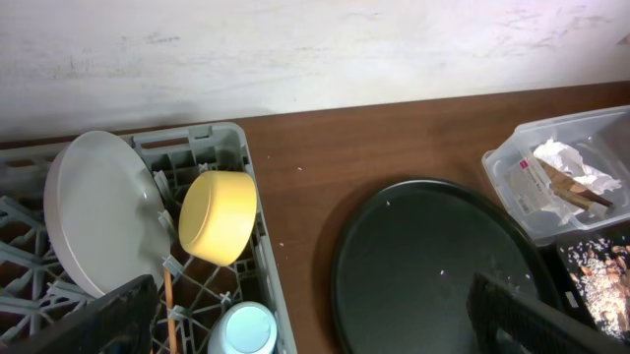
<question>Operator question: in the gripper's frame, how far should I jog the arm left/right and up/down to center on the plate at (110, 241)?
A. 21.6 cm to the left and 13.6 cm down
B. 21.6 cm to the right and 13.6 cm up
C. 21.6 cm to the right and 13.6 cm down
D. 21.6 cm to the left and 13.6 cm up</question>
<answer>A</answer>
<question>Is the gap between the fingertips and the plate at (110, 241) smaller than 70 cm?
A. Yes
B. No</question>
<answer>A</answer>
